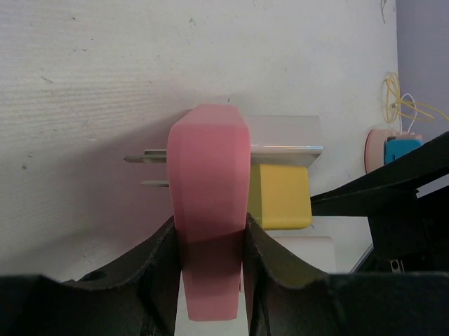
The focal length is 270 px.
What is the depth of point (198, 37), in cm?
22.1
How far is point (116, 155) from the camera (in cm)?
17.8
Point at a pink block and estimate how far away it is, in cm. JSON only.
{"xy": [209, 145], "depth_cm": 9.9}
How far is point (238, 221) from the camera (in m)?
0.114
